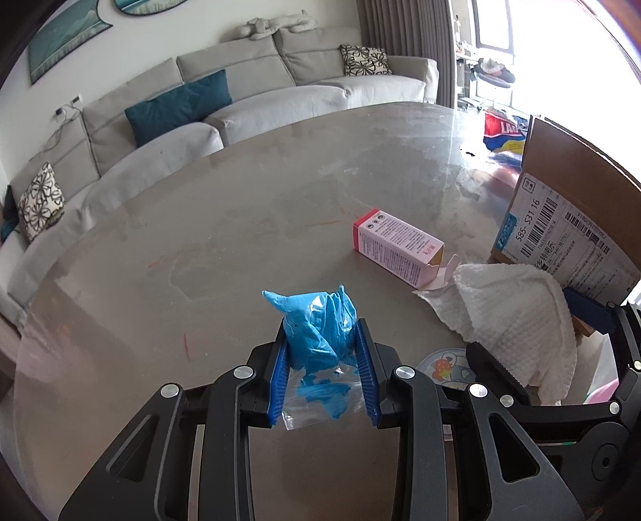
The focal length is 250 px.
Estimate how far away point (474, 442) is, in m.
0.04
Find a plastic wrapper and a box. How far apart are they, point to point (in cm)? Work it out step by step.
Plastic wrapper: pixel (323, 386), depth ≈ 10.5 cm
Box: pixel (392, 243), depth ≈ 17.0 cm
Offset across the image ≈ 8.8 cm
Depth offset = 17.0 − 10.5 = 6.5 cm
Total distance = √(offset across the image² + depth offset²) = √(8.8² + 6.5²) = 10.9 cm
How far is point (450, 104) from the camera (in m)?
1.53
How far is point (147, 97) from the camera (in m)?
0.97
